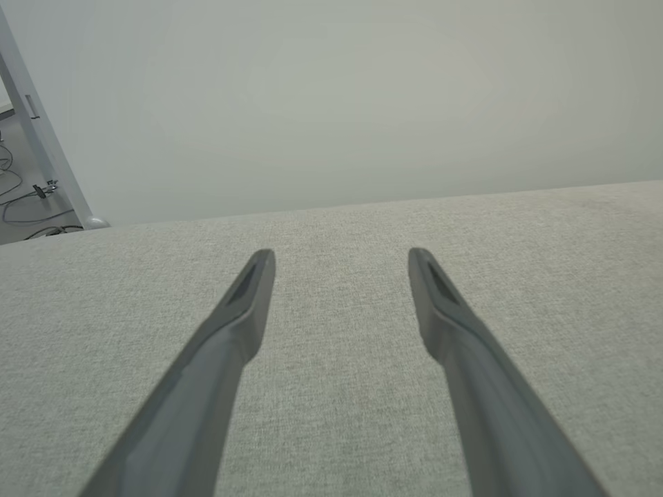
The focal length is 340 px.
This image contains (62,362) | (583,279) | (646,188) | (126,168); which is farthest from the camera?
(126,168)

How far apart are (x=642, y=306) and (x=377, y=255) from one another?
182 mm

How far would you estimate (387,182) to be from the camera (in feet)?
1.93

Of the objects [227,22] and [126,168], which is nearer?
[227,22]

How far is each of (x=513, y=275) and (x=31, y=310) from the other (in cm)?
35.6

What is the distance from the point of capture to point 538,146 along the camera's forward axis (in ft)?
1.86

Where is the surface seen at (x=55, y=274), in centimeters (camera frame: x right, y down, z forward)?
(-23.4, 2.2, 27.7)

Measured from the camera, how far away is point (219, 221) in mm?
349

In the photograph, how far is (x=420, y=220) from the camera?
326 millimetres

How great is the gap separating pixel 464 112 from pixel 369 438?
513 millimetres

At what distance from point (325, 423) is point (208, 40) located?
0.49m

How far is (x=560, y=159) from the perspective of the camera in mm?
585

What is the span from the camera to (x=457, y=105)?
517 mm

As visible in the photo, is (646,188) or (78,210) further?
(78,210)

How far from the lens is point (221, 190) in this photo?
1.893 ft

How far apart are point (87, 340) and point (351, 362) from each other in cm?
17.0

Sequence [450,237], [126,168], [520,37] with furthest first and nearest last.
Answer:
[126,168] > [520,37] > [450,237]

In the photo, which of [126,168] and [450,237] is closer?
[450,237]

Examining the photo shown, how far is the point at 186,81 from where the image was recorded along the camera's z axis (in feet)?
1.55

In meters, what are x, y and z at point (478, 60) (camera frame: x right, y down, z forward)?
(0.216, -0.277, 0.481)

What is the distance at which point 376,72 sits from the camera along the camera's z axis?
0.48m

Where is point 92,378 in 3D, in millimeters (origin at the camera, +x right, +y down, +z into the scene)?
(-137, 75, 191)

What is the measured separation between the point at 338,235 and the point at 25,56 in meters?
0.52
